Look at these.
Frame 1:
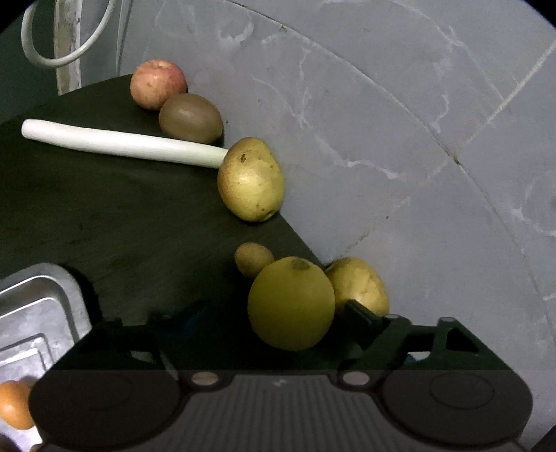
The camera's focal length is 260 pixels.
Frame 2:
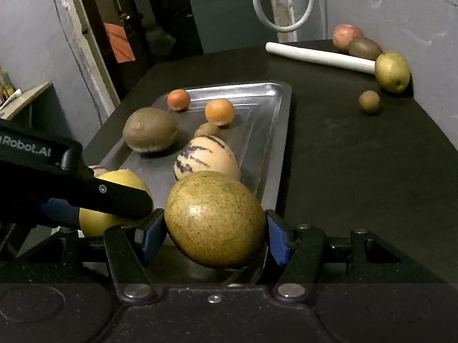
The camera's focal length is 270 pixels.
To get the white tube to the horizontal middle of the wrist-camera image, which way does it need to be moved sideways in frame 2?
Left

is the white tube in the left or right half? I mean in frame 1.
Left

